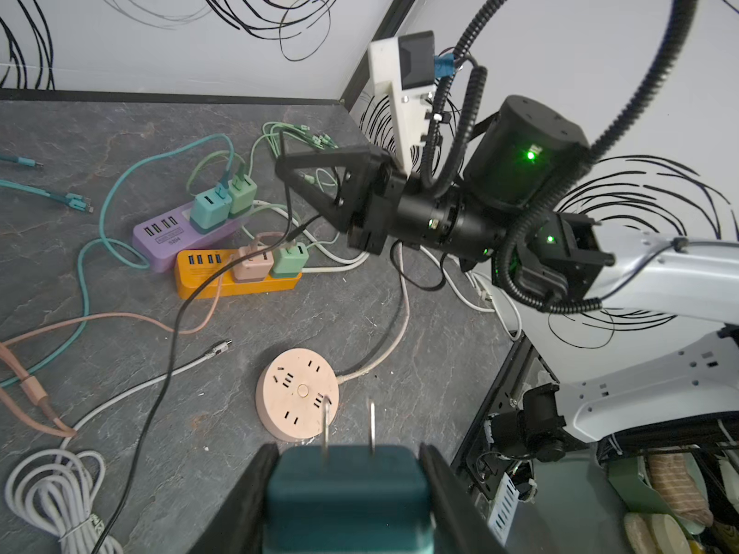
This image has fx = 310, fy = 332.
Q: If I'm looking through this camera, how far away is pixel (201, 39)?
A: 0.497 m
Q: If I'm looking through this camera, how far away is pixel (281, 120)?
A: 0.636 m
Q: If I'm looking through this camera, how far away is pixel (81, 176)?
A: 0.360 m
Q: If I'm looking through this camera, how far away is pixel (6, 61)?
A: 0.363 m
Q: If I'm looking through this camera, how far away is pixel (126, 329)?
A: 0.318 m
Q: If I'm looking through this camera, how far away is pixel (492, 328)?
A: 0.727 m
